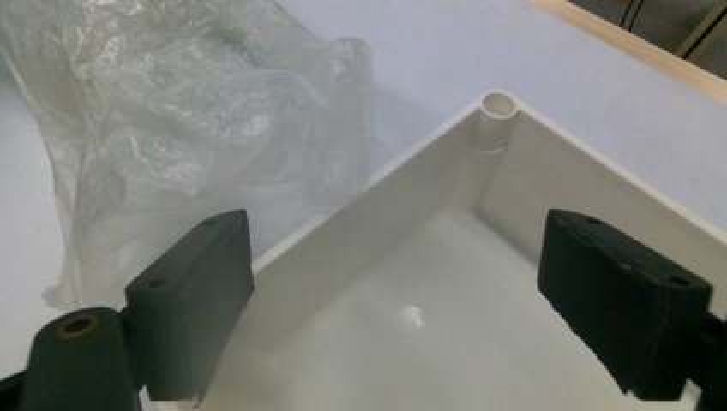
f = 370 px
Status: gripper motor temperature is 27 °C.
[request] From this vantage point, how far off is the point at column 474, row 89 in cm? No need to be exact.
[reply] approximately 30 cm
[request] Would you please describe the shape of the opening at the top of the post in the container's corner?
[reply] The opening is round.
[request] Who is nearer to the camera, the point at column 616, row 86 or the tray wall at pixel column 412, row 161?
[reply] the tray wall at pixel column 412, row 161
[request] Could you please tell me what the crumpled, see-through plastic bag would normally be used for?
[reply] It is normally used for holding or carrying things.
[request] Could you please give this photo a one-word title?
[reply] Workspace
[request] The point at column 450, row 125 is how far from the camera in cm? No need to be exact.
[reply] approximately 17 cm
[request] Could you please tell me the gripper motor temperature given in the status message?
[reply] The gripper motor temperature is 27 °C.
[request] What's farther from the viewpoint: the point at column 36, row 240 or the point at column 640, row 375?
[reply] the point at column 36, row 240
